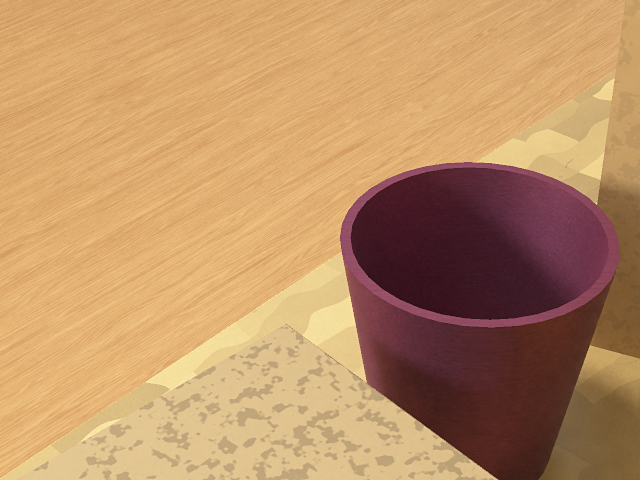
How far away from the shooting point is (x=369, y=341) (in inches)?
13.54

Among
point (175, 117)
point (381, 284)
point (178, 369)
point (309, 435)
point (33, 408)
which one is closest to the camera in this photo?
point (309, 435)

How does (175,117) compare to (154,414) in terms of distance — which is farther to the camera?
(175,117)

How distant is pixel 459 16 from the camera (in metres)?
2.218

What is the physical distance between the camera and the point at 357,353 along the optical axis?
42.6 cm

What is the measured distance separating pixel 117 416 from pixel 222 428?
0.115 metres

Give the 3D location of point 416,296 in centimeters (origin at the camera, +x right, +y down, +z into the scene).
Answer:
(3.0, 1.8, 38.9)

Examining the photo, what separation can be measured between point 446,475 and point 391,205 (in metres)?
0.107

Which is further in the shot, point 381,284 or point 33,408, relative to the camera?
point 33,408

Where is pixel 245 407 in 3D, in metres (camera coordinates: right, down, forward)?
(-0.018, 0.041, 0.303)

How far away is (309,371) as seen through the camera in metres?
0.313

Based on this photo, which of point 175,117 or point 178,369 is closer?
point 178,369

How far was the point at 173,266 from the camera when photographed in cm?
163.9

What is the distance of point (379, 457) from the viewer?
289 mm

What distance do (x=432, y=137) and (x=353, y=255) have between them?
5.141 feet

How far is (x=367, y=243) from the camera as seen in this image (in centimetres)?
36.3

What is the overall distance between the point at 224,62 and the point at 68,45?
0.938 feet

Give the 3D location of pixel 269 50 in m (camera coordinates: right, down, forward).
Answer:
(-0.087, -0.326, 2.127)

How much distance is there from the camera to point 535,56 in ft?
6.862

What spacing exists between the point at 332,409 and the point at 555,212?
10.6 centimetres

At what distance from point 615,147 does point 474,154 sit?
1.477 metres

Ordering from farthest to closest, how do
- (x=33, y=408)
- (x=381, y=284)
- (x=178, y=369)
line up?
(x=33, y=408) → (x=178, y=369) → (x=381, y=284)

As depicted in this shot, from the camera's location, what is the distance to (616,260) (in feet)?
1.097
